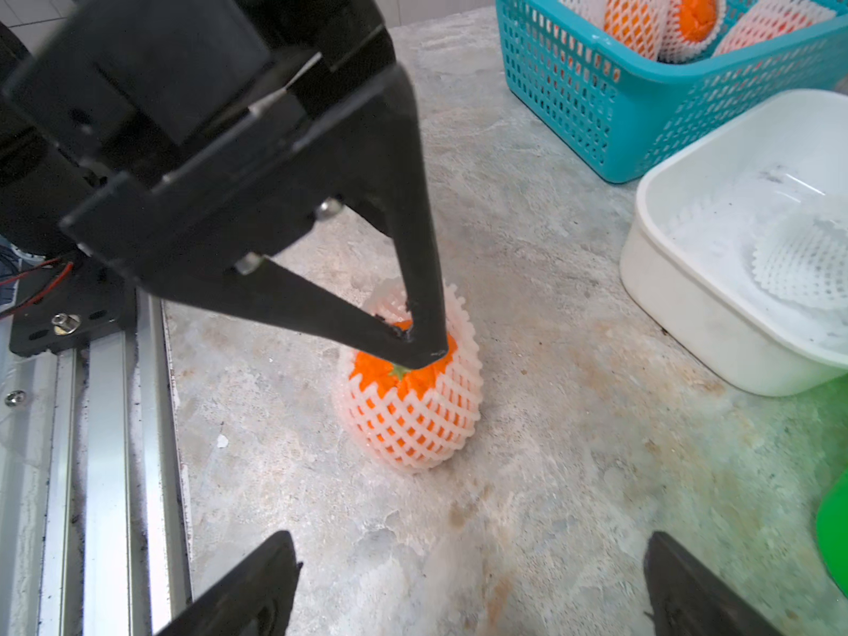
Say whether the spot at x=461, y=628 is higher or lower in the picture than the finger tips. lower
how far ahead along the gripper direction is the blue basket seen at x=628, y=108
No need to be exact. approximately 10 in
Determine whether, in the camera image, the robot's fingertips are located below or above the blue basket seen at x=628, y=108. below
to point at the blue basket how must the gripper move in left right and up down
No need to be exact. right: 5 in / up: 4 in
